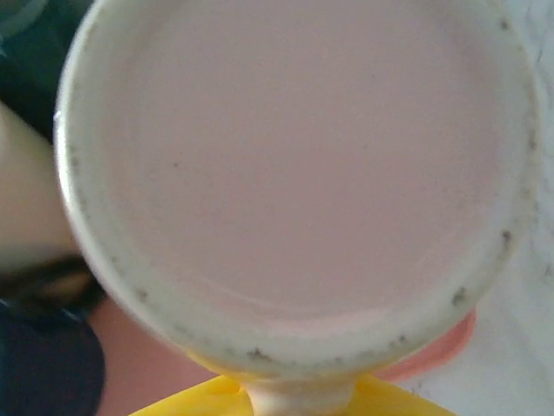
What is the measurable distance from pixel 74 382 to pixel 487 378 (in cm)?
21.6

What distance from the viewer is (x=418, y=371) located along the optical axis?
23.2cm

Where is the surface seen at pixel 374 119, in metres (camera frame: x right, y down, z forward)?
(0.012, -0.011, 0.057)

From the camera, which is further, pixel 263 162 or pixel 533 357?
pixel 533 357

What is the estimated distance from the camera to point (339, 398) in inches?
2.64

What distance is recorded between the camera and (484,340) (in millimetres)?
239

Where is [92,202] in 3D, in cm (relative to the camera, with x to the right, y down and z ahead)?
(-2.0, -0.1, 5.0)

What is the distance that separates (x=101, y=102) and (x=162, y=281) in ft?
0.08

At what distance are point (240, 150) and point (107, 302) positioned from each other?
0.791 feet

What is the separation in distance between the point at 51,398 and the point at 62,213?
0.289 ft

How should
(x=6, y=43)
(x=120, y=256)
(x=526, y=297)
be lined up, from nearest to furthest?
(x=120, y=256) → (x=6, y=43) → (x=526, y=297)

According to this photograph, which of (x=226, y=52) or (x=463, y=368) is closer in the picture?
(x=226, y=52)

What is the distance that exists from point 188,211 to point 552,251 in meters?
0.26

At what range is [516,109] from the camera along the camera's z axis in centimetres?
5.6

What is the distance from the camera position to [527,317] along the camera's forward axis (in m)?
0.24

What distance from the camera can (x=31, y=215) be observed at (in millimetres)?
205

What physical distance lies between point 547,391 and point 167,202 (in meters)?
0.25

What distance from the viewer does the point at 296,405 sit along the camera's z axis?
6.3 centimetres

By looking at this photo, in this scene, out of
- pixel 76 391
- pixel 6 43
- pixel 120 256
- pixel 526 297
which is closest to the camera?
pixel 120 256

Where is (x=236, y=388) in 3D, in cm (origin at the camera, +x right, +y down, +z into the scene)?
(-0.7, 3.3, 8.1)

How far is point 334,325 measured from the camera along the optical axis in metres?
0.05

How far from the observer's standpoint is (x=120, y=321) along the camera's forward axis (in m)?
0.26

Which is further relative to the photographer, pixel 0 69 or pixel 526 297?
pixel 526 297
